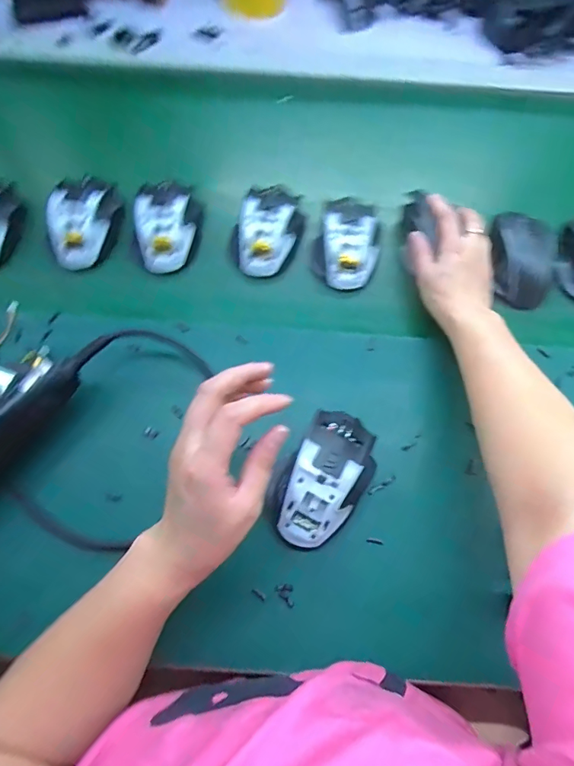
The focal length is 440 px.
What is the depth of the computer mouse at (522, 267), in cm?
48.1
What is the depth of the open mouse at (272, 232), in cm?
49.3
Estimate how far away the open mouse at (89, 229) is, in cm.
49.0
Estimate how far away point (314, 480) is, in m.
0.36
